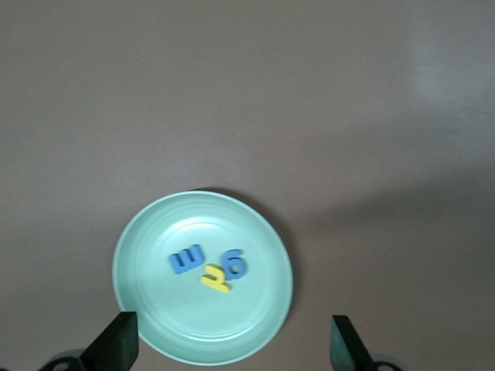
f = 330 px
[request] Quick one: depth of the green plate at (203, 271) (inches)? Answer in a sentence.
[reply] The picture puts the green plate at a depth of 14.8 inches.
[request] To center the gripper on the green plate, go left or right? Answer in a sentence.
[reply] Relative to the gripper, the green plate is on the left.
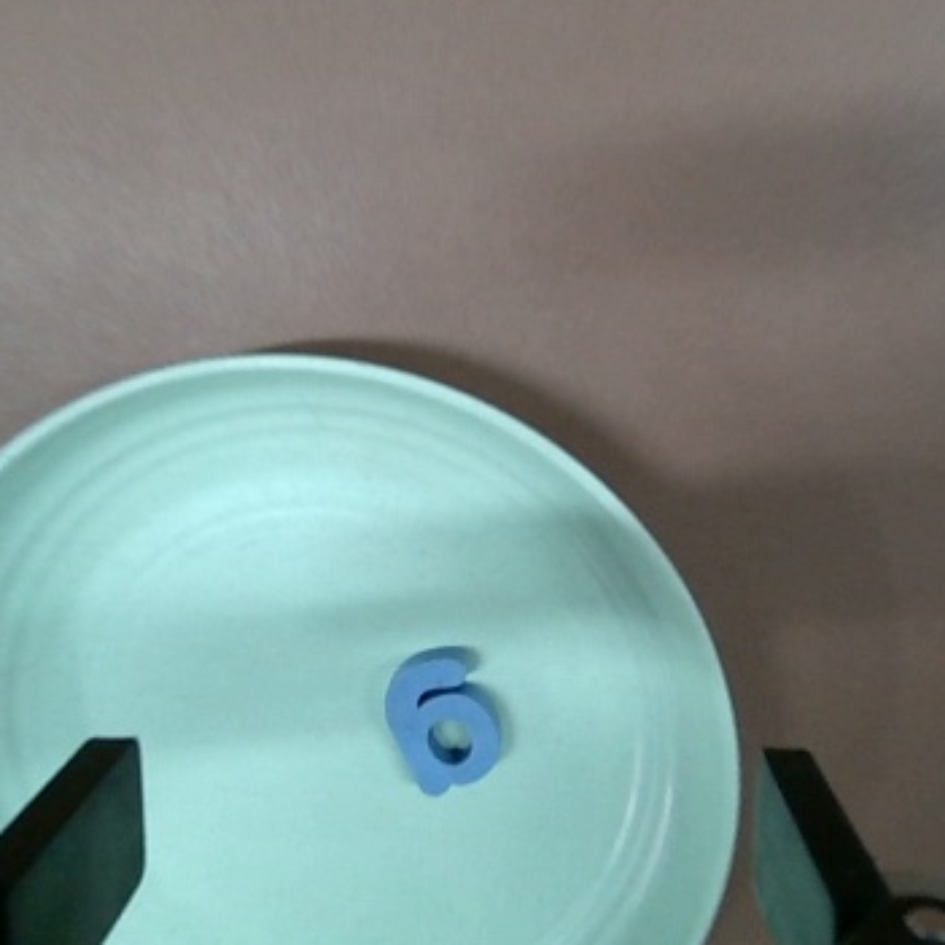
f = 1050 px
[request] Quick one: depth of the green plate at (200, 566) (inches)? Answer in a sentence.
[reply] The picture puts the green plate at a depth of 9.9 inches.
[request] To center the gripper on the green plate, go left or right? Answer in a sentence.
[reply] Relative to the gripper, the green plate is on the left.
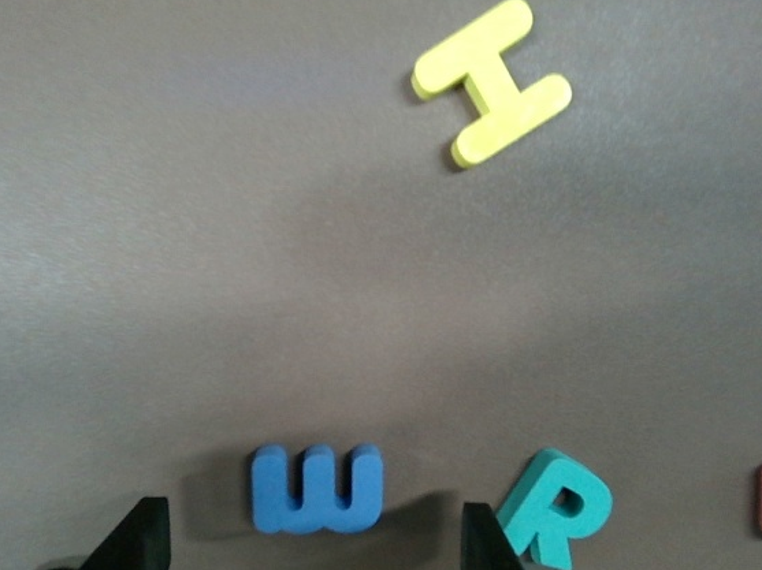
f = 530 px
[request] Quick one: depth of the small yellow letter (inches)? Answer in a sentence.
[reply] The picture puts the small yellow letter at a depth of 5.1 inches.
[request] To center the gripper on the small yellow letter, go left or right? Answer in a sentence.
[reply] Relative to the gripper, the small yellow letter is on the right.
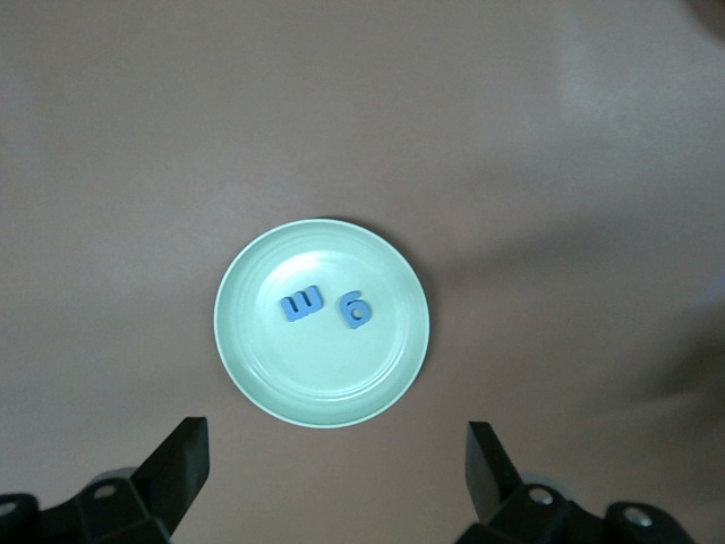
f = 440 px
[request] Quick one: depth of the green plate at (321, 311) (inches)? Answer in a sentence.
[reply] The picture puts the green plate at a depth of 16.7 inches.
[request] To center the gripper on the green plate, go left or right? Answer in a sentence.
[reply] Relative to the gripper, the green plate is on the left.
